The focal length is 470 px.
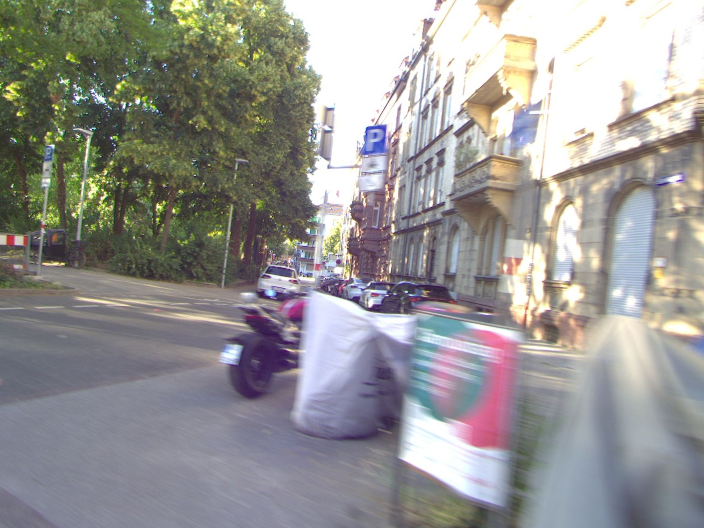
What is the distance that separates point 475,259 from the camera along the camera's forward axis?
18.4 m

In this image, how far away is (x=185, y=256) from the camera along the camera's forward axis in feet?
58.9

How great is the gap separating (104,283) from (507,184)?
12.4 metres

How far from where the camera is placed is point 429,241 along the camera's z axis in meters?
25.3

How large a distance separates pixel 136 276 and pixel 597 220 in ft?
46.7

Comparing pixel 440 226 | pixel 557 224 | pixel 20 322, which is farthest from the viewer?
pixel 440 226

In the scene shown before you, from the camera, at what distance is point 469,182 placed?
679 inches

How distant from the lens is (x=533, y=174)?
2729mm

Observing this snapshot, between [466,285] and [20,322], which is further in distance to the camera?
[466,285]

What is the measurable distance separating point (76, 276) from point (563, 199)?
14146 mm

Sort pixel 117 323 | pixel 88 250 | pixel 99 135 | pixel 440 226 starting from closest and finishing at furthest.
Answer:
pixel 117 323, pixel 88 250, pixel 99 135, pixel 440 226

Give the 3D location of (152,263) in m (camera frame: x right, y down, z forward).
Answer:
(-7.23, -0.03, 16.58)

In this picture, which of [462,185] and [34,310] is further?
[462,185]

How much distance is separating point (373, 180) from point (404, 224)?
965 inches

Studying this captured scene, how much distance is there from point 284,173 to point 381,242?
11934mm

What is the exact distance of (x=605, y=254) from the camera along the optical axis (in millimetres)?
11199

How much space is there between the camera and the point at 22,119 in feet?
54.8

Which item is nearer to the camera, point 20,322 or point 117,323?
point 20,322

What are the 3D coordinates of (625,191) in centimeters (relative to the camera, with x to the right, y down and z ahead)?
(607, -155, 1089)

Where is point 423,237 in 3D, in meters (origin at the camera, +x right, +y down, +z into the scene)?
(3.95, -1.39, 26.49)

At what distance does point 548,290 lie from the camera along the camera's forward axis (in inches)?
528

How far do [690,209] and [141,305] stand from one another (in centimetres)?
1109

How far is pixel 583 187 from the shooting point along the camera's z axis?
12.3 metres
